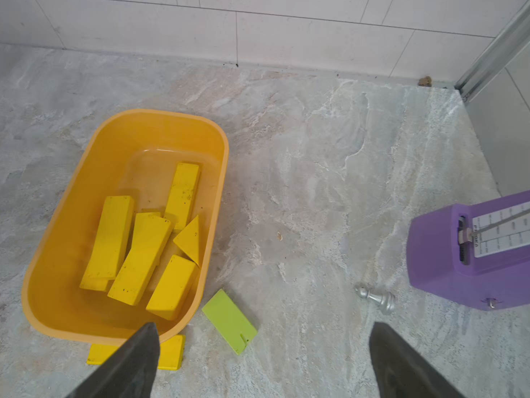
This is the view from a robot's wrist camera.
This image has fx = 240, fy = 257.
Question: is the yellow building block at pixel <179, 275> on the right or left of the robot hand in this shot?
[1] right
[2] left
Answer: 2

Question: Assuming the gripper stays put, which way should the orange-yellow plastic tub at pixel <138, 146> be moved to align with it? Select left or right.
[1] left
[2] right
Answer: 2

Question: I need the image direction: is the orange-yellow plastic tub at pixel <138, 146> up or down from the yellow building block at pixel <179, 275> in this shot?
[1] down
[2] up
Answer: 2

